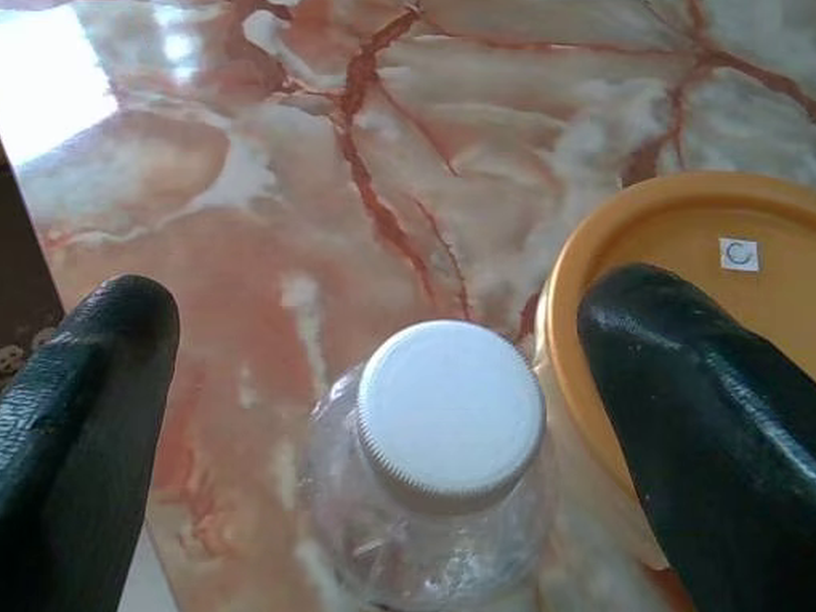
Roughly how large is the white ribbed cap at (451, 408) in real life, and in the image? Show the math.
Real size: about 2.9 cm
Opposite edges: (451, 321), (451, 511)
Size in pixels = 511 - 321 = 190 px
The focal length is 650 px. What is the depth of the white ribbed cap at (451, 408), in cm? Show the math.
Depth = focal length * real size / size in pixels = 650 * 2.9 / 190 = 9.9 cm
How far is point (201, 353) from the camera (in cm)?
24.2
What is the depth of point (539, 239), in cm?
26.8
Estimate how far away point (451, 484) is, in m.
0.09
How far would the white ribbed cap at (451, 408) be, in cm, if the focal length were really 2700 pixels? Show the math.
Depth = focal length * real size / size in pixels = 2700 * 2.9 / 190 = 41.2 cm
